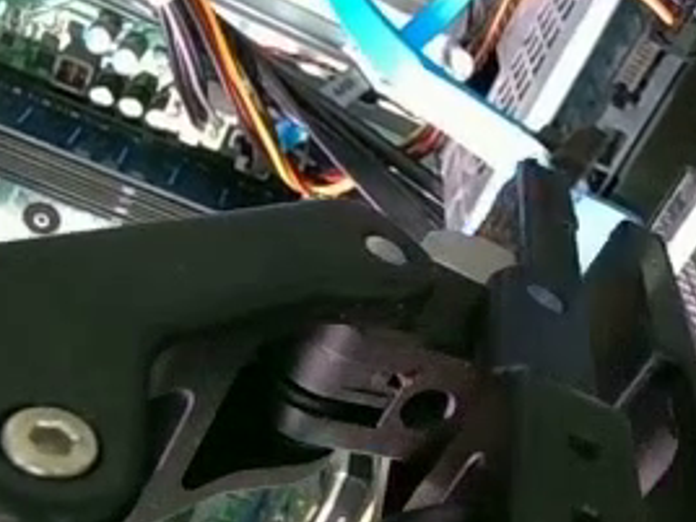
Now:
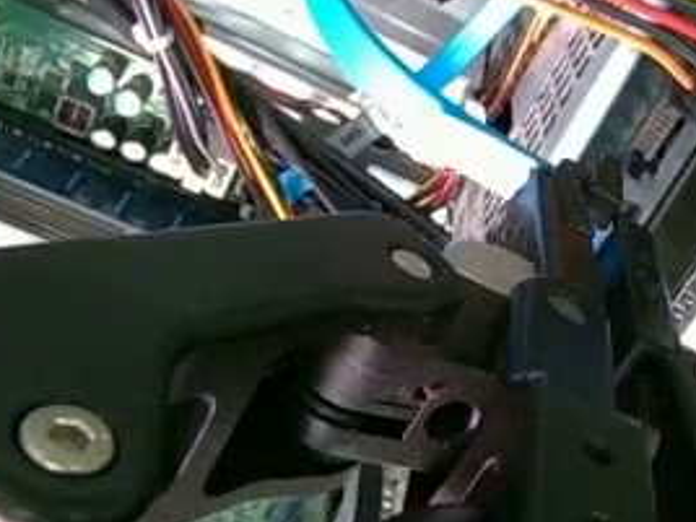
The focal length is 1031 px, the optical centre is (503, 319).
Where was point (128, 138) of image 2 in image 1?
[125, 95]
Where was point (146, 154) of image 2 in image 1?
[143, 110]
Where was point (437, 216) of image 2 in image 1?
[427, 162]
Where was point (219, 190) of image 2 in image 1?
[215, 142]
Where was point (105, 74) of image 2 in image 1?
[102, 33]
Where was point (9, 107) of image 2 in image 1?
[7, 67]
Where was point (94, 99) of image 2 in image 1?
[92, 58]
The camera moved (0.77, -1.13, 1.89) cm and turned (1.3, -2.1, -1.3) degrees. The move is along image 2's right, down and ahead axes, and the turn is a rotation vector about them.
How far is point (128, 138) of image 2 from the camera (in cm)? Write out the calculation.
Same point in image 1: (125, 95)
Lens distortion: small
Without the rotation = (125, 95) rotated by (-1.3, 2.1, 1.3) degrees = (174, 114)
Shift in x = 174 − 128 = 46 px
Pixels from centre = 174 − 503 = -329 px
Depth = (focal length × move right − pixels from centre × move ahead) ÷ shift = (1031 × 0.77 − (-329) × 1.89) ÷ 46 = (793.87 − (-621.81)) ÷ 46 = 1415.68 ÷ 46 = 30.8 cm
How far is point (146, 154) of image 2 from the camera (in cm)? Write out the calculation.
Same point in image 1: (143, 110)
Lens distortion: small
Without the rotation = (143, 110) rotated by (-1.3, 2.1, 1.3) degrees = (191, 129)
Shift in x = 191 − 146 = 45 px
Pixels from centre = 191 − 503 = -312 px
Depth = (focal length × move right − pixels from centre × move ahead) ÷ shift = (1031 × 0.77 − (-312) × 1.89) ÷ 45 = (793.87 − (-589.68)) ÷ 45 = 1383.55 ÷ 45 = 30.7 cm
